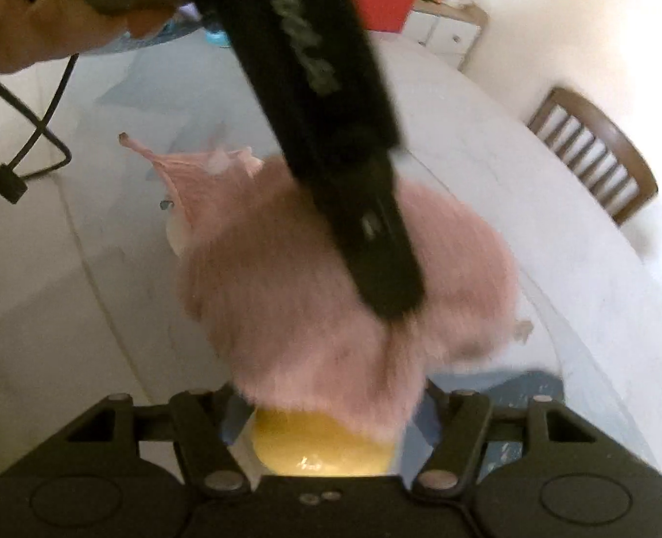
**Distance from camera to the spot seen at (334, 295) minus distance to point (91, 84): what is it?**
Approx. -7.4 inches

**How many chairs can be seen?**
One.

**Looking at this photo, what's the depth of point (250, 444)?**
Approx. 6.4 inches

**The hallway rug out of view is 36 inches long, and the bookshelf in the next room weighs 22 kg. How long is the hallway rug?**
36 inches.

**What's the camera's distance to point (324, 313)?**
Approx. 4.0 inches

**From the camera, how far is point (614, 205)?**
Approx. 33.5 inches

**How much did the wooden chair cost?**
Can't tell from the photo.

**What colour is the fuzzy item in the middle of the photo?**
The fuzzy item is pink.

